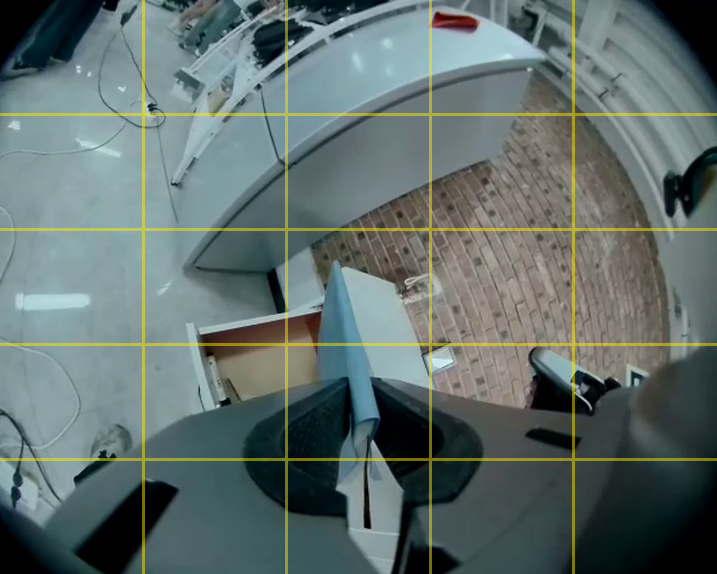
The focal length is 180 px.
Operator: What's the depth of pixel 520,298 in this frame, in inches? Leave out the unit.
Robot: 26.6
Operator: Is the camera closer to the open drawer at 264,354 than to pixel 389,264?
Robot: yep
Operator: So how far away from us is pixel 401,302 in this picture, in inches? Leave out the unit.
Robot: 30.0
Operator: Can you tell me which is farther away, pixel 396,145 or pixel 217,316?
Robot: pixel 217,316
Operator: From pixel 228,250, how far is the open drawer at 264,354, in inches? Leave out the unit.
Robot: 21.2
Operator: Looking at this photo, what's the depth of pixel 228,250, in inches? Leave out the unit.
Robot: 26.6
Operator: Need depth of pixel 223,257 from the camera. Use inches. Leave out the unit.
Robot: 27.9
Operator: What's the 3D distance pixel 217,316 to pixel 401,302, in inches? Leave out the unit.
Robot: 32.5
